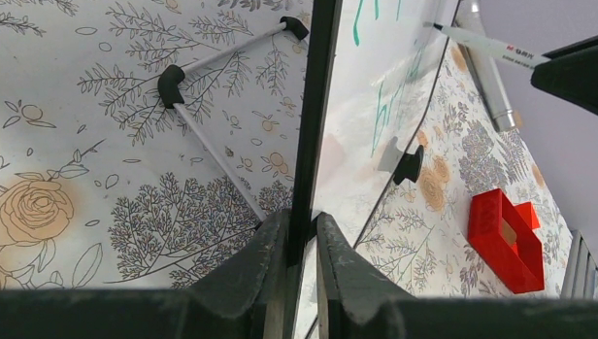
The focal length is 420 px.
[INFO] closer: the spot at pixel (552, 123) or the spot at pixel (165, 254): the spot at pixel (165, 254)
[INFO] closest to lens, the spot at pixel (396, 228) or the spot at pixel (50, 280): the spot at pixel (50, 280)
[INFO] further back: the spot at pixel (188, 98) or the spot at pixel (457, 258): the spot at pixel (457, 258)
